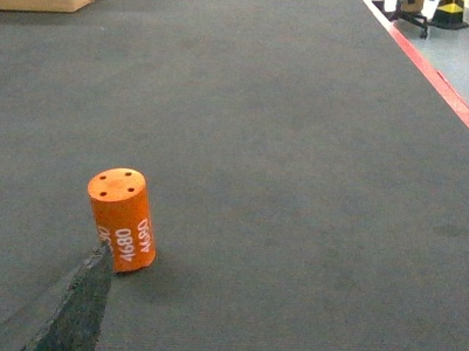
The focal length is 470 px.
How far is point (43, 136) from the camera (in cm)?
60.8
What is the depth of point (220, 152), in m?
0.578
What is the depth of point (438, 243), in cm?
43.9
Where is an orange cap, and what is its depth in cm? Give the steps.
Location: (123, 221)
Edge pixels: (114, 169), (130, 272)
Span in the image = sqrt((130 - 114)^2 + (272 - 169)^2) = 104 px
Actual span ≈ 8.7 cm
Depth = focal length * actual span / span in the image = 470 * 8.7 / 104 = 39.3 cm
